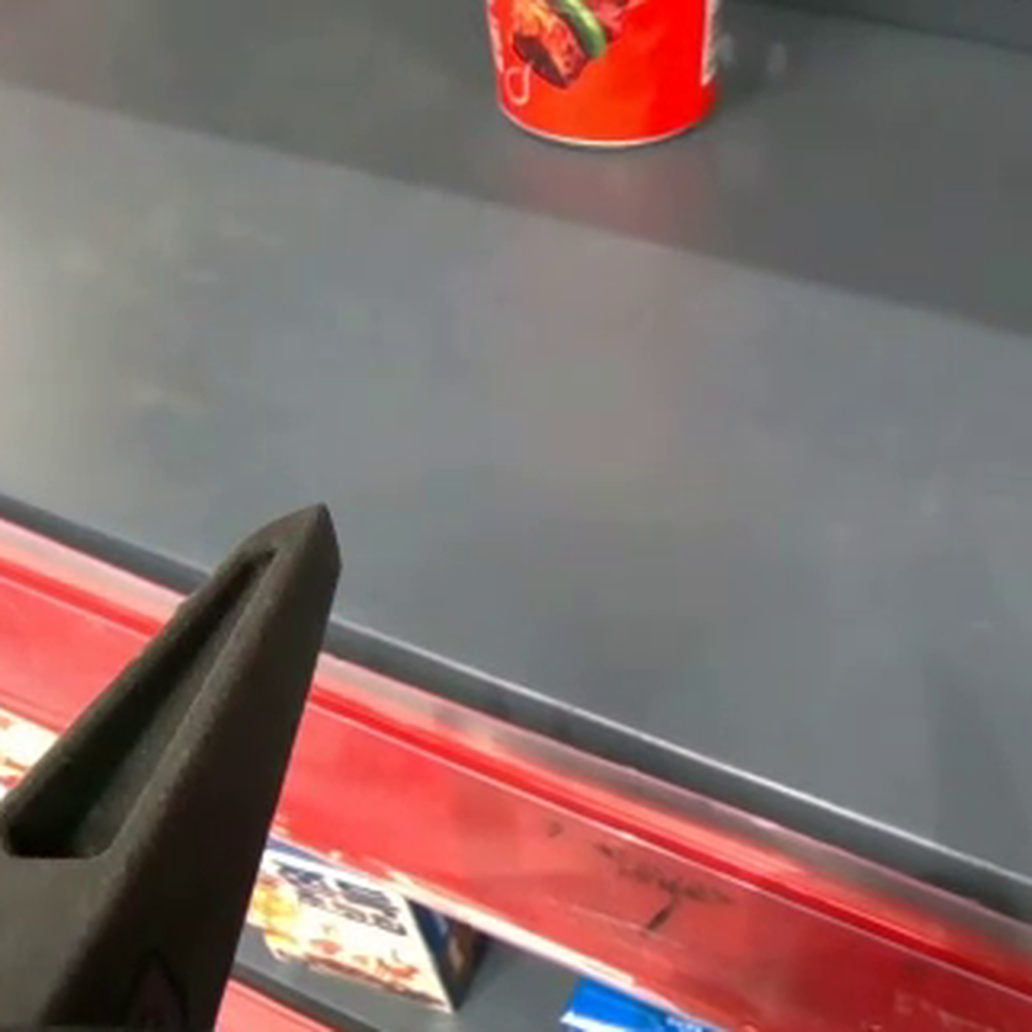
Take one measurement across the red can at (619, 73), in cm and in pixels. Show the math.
Physical span ~ 7.1 cm
Edge pixels: (495, 73), (713, 73)
Apparent span = 713 - 495 = 218 px
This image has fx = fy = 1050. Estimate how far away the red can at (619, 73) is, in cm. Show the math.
Depth = focal length * physical span / apparent span = 1050 * 7.1 / 218 = 34.2 cm
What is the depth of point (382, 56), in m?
0.377
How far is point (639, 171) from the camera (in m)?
0.334
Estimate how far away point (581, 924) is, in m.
0.220
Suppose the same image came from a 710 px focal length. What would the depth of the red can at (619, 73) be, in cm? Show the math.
Depth = focal length * physical span / apparent span = 710 * 7.1 / 218 = 23.1 cm
